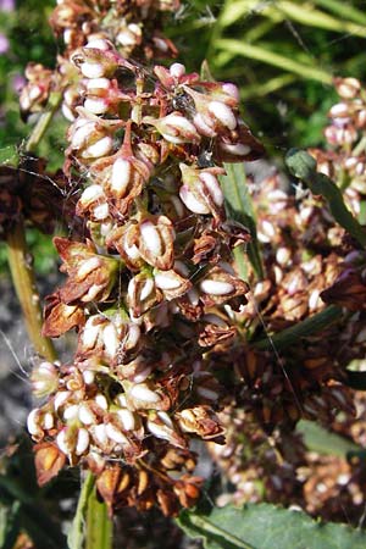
The z-distance from the camera to the green leaf located at (272, 59) is 28.1 cm.
